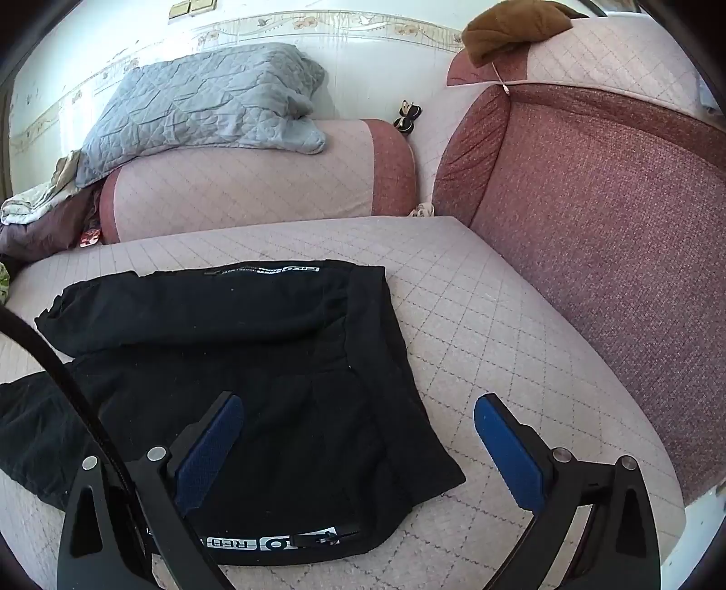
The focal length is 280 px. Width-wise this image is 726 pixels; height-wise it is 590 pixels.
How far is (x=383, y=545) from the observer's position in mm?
114

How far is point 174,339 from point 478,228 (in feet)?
2.004

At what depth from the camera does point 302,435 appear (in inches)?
6.55

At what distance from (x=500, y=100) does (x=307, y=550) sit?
75.5 cm

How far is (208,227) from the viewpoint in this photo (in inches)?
20.42

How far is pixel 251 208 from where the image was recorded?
516 mm

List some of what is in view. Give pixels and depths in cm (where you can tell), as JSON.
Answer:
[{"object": "maroon cushion", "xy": [590, 254], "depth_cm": 29.7}, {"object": "pink bolster", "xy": [254, 182], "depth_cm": 49.2}, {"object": "grey pillow", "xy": [200, 95]}, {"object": "waistband", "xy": [272, 540], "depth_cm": 10.8}, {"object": "black cable", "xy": [68, 390]}]

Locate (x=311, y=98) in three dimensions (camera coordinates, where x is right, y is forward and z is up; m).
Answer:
(-0.135, 0.616, 0.611)

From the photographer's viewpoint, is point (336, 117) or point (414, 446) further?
point (336, 117)

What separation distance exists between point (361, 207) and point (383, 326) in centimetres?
38.3

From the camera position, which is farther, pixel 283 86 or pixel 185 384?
pixel 283 86

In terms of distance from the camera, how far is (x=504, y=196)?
48.9 cm

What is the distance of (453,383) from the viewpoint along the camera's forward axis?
215 millimetres

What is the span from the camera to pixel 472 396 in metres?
0.204

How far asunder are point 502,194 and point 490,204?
0.046 m

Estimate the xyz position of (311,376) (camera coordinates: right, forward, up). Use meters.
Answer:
(-0.035, 0.203, -0.048)

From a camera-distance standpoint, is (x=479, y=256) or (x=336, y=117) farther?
(x=336, y=117)

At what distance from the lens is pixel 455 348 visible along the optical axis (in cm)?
24.9
